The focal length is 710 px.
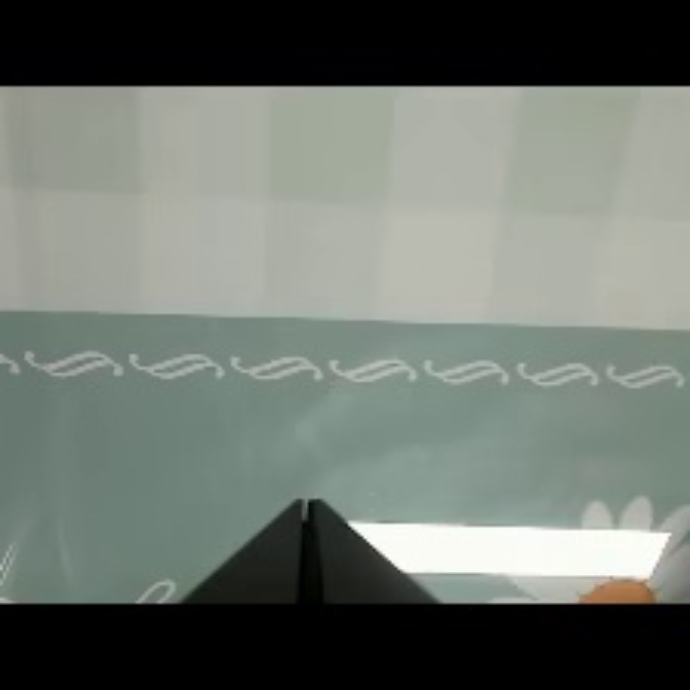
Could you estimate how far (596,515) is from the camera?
0.32 metres

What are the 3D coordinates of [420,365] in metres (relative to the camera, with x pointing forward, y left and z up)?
(0.280, -0.048, 0.007)

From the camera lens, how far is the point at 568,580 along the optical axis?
0.33 m

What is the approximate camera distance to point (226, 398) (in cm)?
27.7

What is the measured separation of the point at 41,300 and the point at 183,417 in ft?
0.22

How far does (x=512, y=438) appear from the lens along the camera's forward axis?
0.30 metres

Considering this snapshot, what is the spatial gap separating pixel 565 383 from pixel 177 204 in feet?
0.56

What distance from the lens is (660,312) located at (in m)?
0.28

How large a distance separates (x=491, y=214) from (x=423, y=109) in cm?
4.6

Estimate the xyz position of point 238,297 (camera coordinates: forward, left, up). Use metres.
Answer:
(0.261, 0.023, 0.032)

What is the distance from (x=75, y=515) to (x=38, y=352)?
7.2 centimetres

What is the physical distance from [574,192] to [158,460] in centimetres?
18.9

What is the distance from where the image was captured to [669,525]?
0.32 meters

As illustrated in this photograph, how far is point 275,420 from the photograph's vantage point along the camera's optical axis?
0.28 metres

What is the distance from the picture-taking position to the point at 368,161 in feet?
0.81

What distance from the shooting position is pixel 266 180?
24.5 centimetres

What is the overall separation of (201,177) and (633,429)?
0.21 meters

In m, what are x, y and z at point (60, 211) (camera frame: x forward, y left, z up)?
(0.242, 0.082, 0.059)
